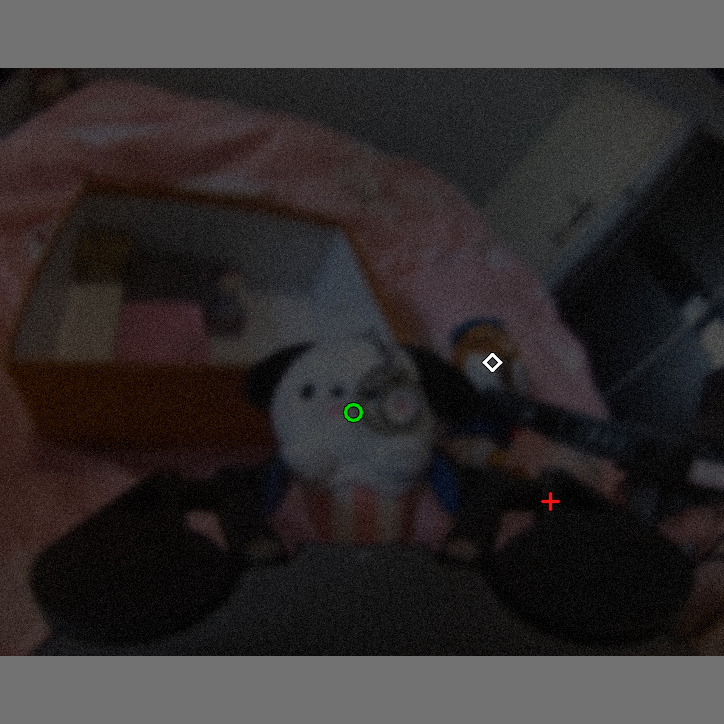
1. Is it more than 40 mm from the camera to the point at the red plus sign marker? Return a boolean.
True
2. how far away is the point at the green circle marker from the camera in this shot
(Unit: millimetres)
About 116 mm from the camera.
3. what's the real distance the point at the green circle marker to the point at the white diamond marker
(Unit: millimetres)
About 144 mm, straight-line.
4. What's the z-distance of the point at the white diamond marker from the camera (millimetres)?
224 mm.
